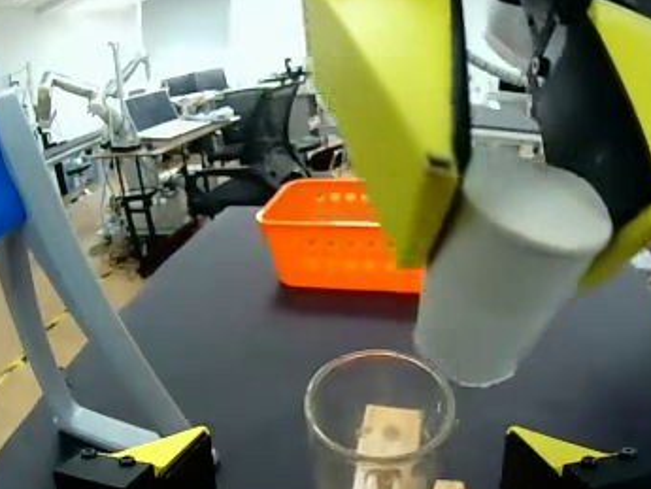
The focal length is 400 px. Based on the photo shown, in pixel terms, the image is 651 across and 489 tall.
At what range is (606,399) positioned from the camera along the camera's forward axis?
269 millimetres

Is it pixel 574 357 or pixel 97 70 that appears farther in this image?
pixel 97 70

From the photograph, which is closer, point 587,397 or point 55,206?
point 55,206

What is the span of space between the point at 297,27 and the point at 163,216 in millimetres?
3575

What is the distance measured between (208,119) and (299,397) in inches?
83.79

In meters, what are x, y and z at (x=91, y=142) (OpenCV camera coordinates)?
(-1.836, -0.839, 2.696)

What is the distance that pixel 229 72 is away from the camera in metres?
5.15

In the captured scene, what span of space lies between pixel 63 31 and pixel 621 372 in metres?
6.07

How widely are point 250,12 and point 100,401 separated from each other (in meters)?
5.59

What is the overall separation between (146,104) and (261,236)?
187.5cm

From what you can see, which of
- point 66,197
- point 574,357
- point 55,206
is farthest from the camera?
point 66,197

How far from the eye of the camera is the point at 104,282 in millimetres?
2125

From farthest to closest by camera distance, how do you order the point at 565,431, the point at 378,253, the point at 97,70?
1. the point at 97,70
2. the point at 378,253
3. the point at 565,431

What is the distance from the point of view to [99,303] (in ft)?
0.64

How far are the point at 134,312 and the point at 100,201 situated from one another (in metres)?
3.85

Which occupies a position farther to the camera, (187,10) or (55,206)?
(187,10)

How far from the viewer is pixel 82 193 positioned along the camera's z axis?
408.4 cm

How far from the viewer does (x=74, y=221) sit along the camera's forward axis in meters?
3.18

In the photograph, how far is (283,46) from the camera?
190.48 inches

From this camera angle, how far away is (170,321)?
0.42 metres

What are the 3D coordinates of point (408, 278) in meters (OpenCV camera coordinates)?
(0.091, 0.037, 0.434)

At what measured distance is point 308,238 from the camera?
428 mm

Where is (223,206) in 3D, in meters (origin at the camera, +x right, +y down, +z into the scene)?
(-0.445, -0.170, 1.714)
